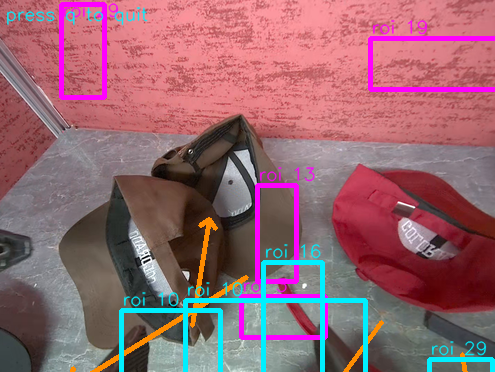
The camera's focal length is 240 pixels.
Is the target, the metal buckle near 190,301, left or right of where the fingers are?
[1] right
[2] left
2
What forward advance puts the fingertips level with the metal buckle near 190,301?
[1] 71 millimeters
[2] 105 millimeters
2
